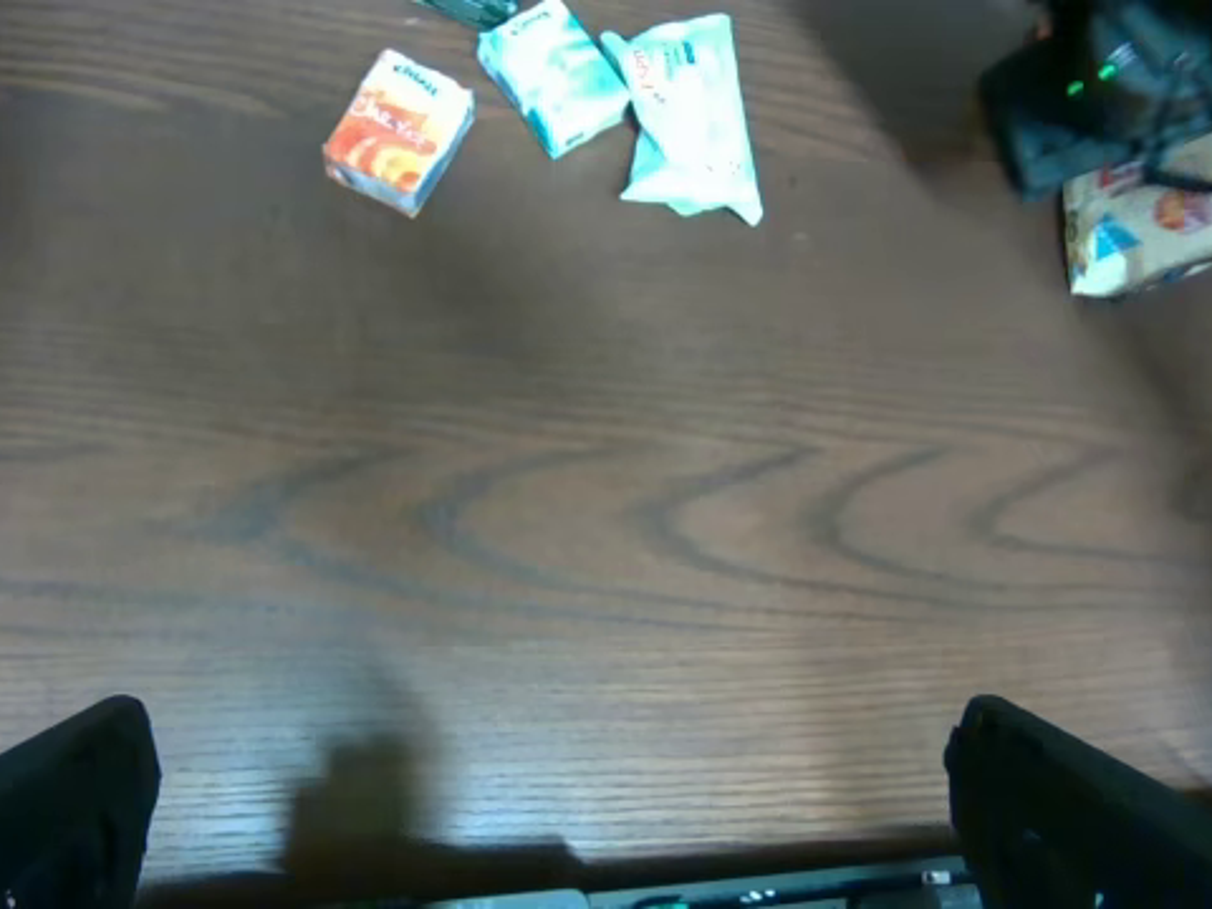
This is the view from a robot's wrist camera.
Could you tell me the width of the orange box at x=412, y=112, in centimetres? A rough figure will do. 6 cm
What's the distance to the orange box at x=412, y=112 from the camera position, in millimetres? 421 mm
